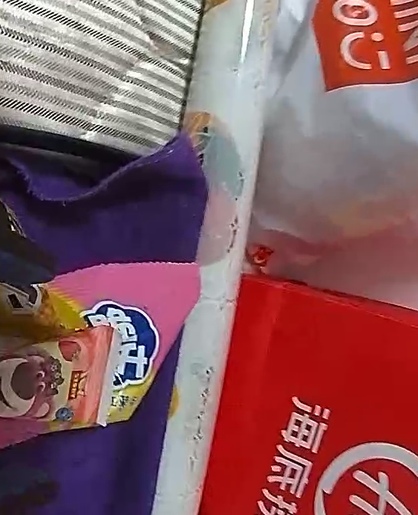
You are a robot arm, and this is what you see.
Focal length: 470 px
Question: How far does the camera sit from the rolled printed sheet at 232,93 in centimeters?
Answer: Somewhere near 24.4 centimetres.

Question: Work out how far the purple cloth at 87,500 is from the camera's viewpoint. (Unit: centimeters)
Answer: Roughly 24.4 centimetres from the viewpoint.

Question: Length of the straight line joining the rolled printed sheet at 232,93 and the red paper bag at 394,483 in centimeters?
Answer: About 23.5 centimetres apart.

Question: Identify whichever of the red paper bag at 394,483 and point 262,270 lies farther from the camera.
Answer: Point 262,270 is more distant.

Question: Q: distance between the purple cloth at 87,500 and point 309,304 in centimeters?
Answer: Close to 18.1 centimetres.

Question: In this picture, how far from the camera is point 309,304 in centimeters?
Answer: 28.7 centimetres from the camera.

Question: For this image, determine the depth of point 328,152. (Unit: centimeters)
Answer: I'd estimate 25.1 centimetres.

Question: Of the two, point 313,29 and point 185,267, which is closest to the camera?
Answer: Closer: point 185,267

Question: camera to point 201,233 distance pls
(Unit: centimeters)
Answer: Around 24.2 centimetres.

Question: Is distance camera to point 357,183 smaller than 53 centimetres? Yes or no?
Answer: yes

